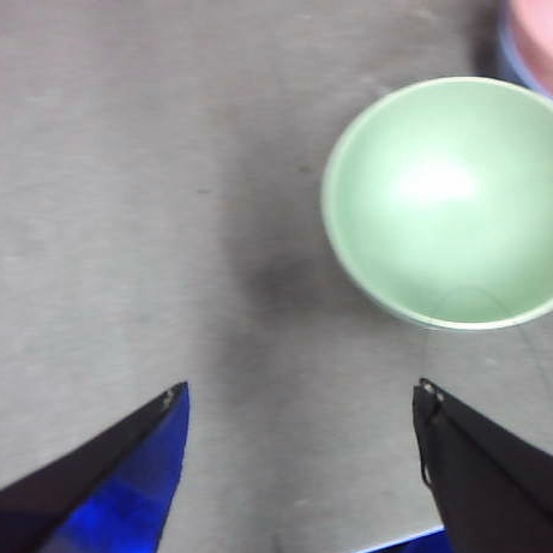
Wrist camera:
Prompt: From the wrist camera, does the green bowl at [468, 200] show up left or right of the gripper?
A. left
B. right
Response: B.

Prompt: What's the approach-axis offset to the green bowl at [468, 200] from the fingertips?
A. 255 millimeters
B. 403 millimeters
Response: A.

